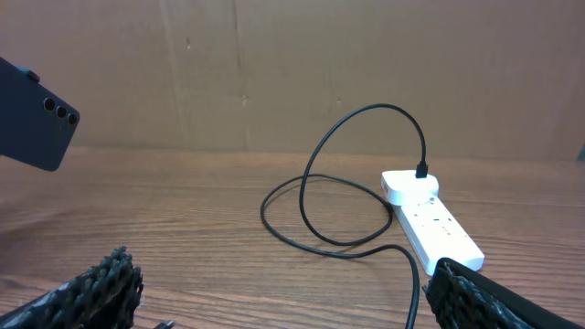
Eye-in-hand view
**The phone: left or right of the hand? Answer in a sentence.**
Relative to the gripper, the phone is on the left.

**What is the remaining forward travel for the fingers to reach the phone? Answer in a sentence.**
The phone lies ahead of the gripper tips, along the gripper axis, by 21.1 cm.

